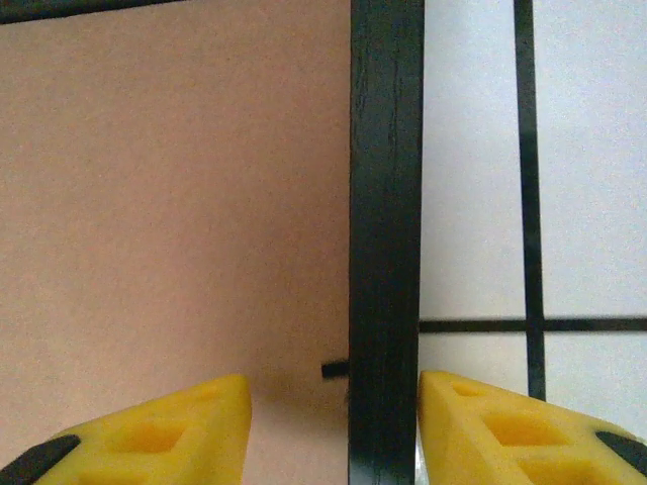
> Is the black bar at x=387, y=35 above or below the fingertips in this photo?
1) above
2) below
1)
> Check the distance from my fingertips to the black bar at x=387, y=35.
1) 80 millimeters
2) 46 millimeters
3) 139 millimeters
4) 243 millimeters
1)
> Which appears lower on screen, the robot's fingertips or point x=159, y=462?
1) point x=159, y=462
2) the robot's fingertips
1)
